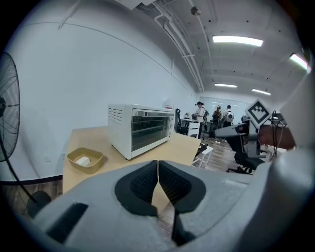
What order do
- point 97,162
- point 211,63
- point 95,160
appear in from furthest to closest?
1. point 211,63
2. point 95,160
3. point 97,162

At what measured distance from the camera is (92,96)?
29.44 inches

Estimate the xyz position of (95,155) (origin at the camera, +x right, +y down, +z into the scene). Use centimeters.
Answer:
(-30.6, 15.0, 28.9)

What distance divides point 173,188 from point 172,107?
193.4cm

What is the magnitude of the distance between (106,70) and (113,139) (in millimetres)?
1049

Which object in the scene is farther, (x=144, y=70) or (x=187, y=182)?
(x=144, y=70)

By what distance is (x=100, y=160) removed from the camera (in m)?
0.25

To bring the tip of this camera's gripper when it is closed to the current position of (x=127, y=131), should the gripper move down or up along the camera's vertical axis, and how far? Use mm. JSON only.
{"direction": "up", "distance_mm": 27}

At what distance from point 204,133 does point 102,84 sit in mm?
5103

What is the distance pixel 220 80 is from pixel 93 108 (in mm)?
6216

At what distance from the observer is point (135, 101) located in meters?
1.30

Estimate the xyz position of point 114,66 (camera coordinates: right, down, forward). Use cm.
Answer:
(-64.7, -87.1, 84.8)

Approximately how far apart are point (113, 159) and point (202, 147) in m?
1.35

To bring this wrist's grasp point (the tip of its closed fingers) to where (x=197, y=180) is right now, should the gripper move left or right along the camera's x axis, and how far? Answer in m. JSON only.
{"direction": "right", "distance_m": 0.029}

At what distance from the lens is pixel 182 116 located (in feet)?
10.94

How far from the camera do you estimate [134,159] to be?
1.180 ft

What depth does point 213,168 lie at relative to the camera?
1222mm

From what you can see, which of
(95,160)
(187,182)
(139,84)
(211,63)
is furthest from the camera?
(211,63)

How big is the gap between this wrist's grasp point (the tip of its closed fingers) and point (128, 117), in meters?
0.23

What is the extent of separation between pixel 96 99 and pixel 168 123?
3.216 feet

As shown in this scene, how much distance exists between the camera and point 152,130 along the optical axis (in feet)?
1.50

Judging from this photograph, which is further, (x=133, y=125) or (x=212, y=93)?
(x=212, y=93)

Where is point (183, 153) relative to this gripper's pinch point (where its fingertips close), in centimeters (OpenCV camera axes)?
(16.7, 13.8, 35.5)

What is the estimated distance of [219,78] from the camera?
3.44 m

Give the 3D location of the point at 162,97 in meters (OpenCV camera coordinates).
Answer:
(0.117, -0.714, 1.915)

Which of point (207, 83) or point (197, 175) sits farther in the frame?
point (207, 83)

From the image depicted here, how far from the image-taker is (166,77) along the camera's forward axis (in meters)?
1.88
